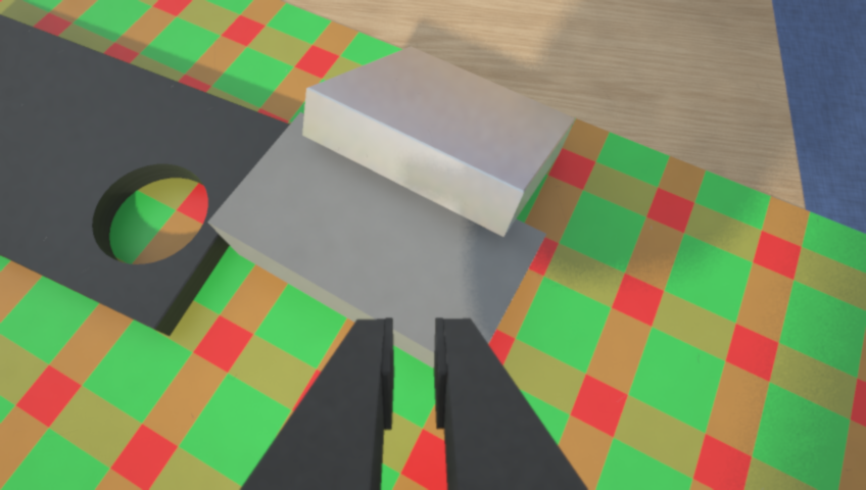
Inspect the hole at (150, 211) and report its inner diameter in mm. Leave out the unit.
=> 44
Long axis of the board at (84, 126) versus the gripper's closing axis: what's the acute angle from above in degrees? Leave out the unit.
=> 25
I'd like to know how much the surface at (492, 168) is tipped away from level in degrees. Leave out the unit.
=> 29
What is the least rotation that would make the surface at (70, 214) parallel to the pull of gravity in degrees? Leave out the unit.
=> 90
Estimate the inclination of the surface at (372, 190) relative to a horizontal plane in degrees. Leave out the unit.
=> 0
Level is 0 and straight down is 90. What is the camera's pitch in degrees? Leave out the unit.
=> 67
